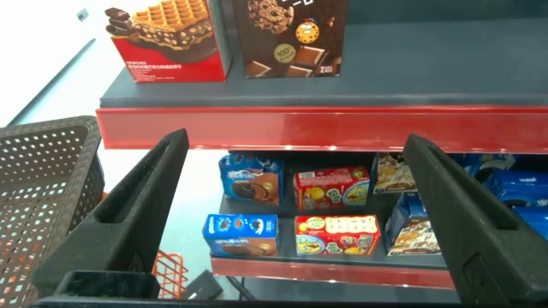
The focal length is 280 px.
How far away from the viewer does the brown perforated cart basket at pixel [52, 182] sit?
It's roughly 381 mm from the lens.
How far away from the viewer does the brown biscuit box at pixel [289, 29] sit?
It's roughly 233 mm from the lens.
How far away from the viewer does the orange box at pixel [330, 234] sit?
It's roughly 505 mm from the lens.
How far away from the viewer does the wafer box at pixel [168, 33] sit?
It's roughly 242 mm from the lens.
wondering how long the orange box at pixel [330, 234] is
About 148 mm, I think.
